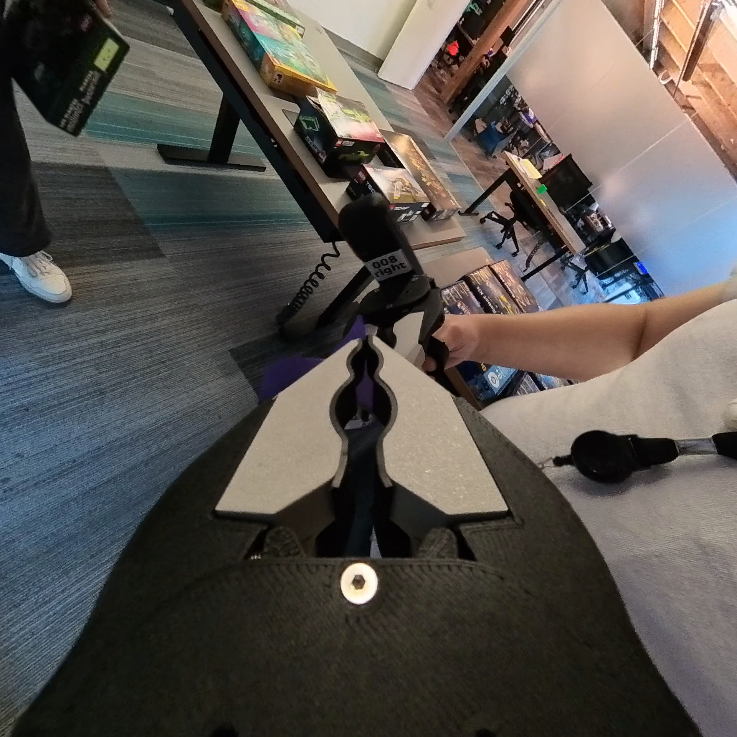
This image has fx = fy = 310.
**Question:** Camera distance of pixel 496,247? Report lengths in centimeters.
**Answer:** 379.7 centimeters or so.

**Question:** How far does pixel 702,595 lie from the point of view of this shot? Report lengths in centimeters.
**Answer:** Its depth is about 16.1 centimeters.

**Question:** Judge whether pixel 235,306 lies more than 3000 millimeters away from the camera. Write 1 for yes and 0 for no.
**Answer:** 0

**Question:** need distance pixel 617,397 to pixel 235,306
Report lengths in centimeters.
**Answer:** About 137.6 centimeters.

